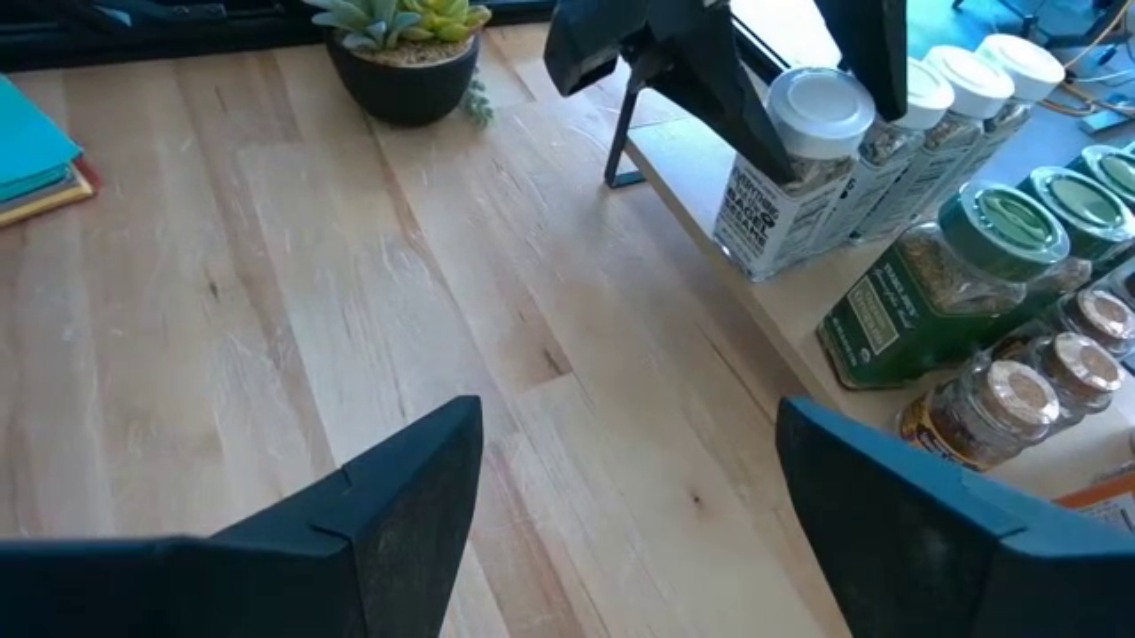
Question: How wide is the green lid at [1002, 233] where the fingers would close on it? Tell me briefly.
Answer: About 43 millimetres.

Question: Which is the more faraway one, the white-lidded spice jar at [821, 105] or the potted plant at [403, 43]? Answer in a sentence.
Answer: The potted plant, it's more distant.

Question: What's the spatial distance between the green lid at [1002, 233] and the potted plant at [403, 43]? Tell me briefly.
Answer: Roughly 340 millimetres.

